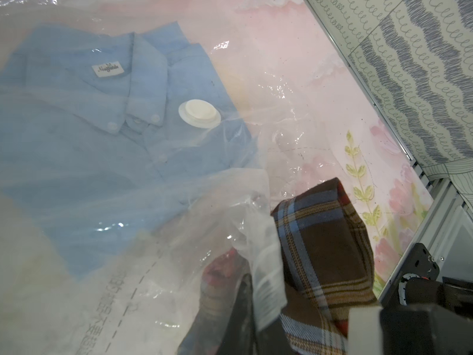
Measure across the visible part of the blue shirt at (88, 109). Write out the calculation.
Real size ≈ 29.2 cm
Edges: (34, 31), (164, 221)
Apparent size = √((164 - 34)² + (221 - 31)²) = 230 px
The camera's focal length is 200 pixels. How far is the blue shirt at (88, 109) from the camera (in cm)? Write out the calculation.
Distance = focal length × real size / apparent size = 200 × 29.2 / 230 = 25.4 cm
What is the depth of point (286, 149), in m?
0.355
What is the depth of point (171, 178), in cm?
27.8
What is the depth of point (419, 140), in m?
0.510
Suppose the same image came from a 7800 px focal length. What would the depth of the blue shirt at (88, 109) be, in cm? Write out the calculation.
Distance = focal length × real size / apparent size = 7800 × 29.2 / 230 = 990.3 cm
